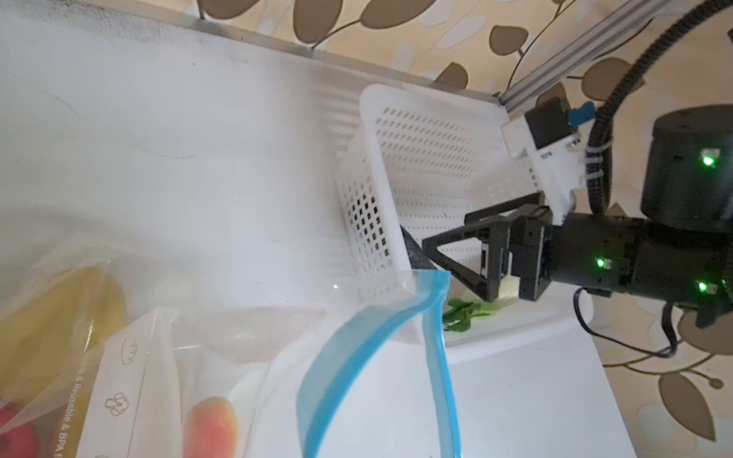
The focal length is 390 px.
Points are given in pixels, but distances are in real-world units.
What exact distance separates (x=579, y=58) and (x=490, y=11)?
27.3 centimetres

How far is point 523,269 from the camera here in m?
0.340

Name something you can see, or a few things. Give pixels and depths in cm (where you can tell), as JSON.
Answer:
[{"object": "red-yellow fruit", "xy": [211, 454]}, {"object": "yellow-brown potato", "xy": [52, 332], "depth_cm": 20.4}]

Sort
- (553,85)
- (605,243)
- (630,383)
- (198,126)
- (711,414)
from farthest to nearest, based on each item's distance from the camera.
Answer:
(553,85), (630,383), (711,414), (198,126), (605,243)

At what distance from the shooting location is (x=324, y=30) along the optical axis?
0.555 metres

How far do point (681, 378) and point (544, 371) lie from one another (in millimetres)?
295

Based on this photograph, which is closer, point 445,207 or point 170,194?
point 170,194

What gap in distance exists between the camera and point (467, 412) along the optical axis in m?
0.487

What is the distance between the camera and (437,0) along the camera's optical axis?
0.589 metres

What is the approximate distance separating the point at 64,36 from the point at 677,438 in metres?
1.041

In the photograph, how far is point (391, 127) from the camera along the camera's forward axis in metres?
0.456

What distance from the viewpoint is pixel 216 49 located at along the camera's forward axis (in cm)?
43.4

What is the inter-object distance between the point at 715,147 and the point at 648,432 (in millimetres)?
709

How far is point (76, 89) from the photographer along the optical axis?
0.315m

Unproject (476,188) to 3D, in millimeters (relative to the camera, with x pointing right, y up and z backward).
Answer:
(164, 54, -648)

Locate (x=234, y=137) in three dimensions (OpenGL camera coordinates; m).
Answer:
(-0.140, 0.089, -0.405)

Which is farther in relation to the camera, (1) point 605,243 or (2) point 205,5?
(2) point 205,5

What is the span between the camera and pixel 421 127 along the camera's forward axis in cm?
48.2
